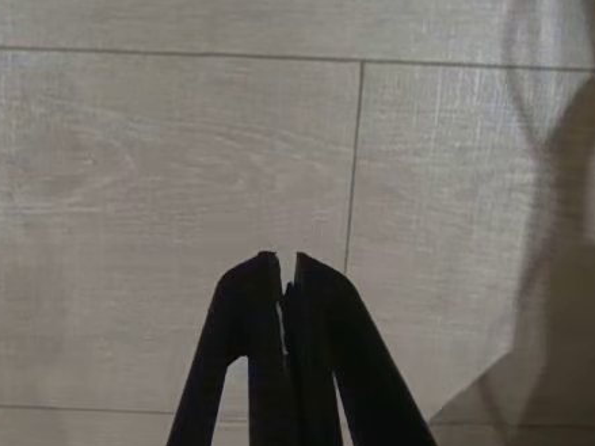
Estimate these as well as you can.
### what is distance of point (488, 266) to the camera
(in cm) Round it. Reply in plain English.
It's roughly 48 cm from the lens.

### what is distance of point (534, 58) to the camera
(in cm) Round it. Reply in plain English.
It's roughly 46 cm from the lens.

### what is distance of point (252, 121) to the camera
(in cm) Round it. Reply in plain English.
It's roughly 46 cm from the lens.

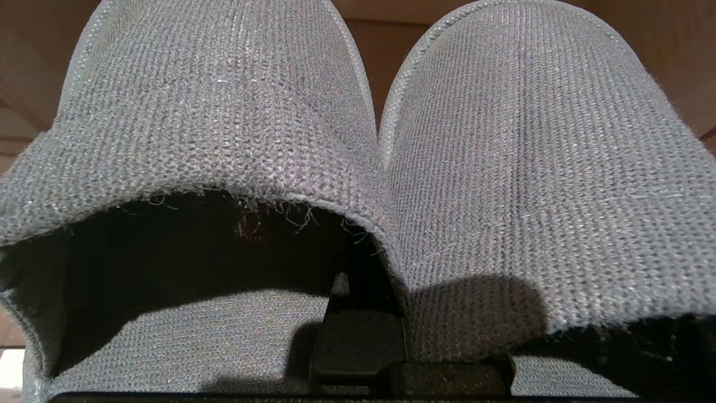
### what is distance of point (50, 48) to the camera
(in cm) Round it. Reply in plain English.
It's roughly 65 cm from the lens.

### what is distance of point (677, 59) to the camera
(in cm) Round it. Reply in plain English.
It's roughly 65 cm from the lens.

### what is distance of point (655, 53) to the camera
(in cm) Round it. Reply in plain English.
It's roughly 70 cm from the lens.

